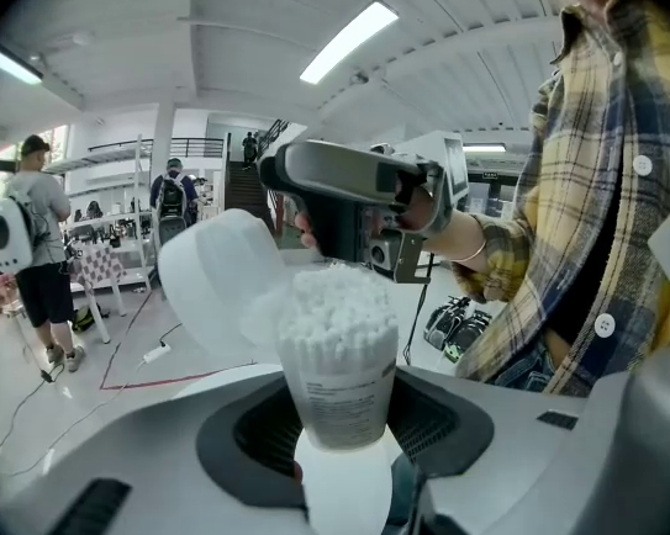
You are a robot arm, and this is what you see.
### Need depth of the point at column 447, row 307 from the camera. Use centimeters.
146

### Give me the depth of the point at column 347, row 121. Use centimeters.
299

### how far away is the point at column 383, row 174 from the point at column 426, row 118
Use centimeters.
367

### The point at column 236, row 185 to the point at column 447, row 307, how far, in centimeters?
607

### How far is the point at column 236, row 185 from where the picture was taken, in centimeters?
508

